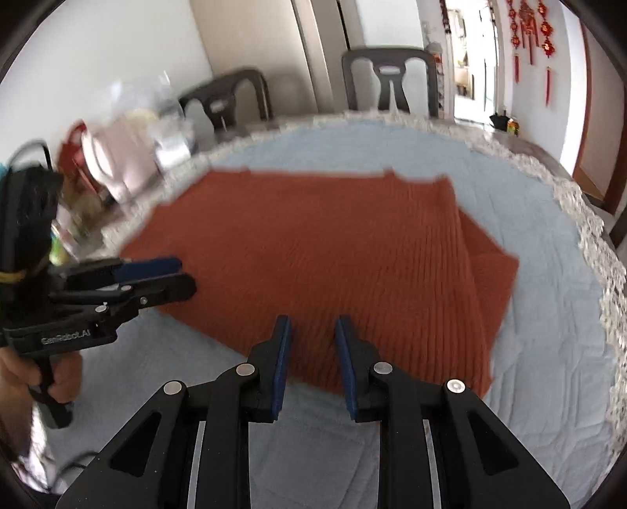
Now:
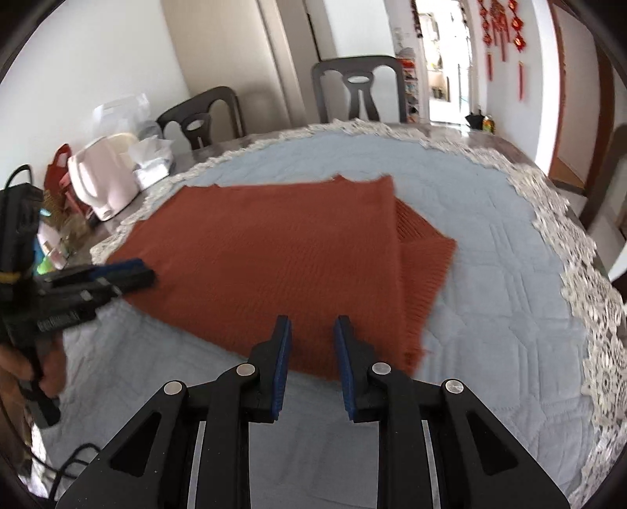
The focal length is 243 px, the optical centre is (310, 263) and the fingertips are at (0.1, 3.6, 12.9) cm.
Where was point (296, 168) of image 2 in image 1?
[335, 157]
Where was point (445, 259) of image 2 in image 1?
[509, 277]
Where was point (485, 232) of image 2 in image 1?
[539, 250]
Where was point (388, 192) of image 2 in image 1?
[449, 194]
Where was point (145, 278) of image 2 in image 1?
[166, 271]
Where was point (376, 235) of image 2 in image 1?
[440, 241]
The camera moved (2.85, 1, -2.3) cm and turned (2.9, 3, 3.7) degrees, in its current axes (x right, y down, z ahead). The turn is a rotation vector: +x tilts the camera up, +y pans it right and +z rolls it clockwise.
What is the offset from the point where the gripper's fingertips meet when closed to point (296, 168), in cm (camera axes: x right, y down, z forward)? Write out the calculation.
Match in image 1: (335, 157)
Lens distortion: too large to triangulate
Depth ≈ 29.8 cm
Right of the camera ≈ -1.8 cm
Down from the camera ≈ -12.4 cm
Offset = (right, down, depth) − fingertips = (-1.8, -12.4, 29.8) − (0.1, 3.6, 12.9) = (-1.9, -16.0, 16.9) cm
Would closing now pinch that exact spot? no
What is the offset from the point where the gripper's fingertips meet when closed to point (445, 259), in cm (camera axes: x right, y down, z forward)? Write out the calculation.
Match in image 1: (509, 277)
Lens distortion: too large to triangulate
Depth ≈ 13.8 cm
Right of the camera ≈ 8.6 cm
Down from the camera ≈ -0.3 cm
Offset = (right, down, depth) − fingertips = (8.6, -0.3, 13.8) − (0.1, 3.6, 12.9) = (8.5, -3.9, 0.9) cm
Would closing now pinch that exact spot? no
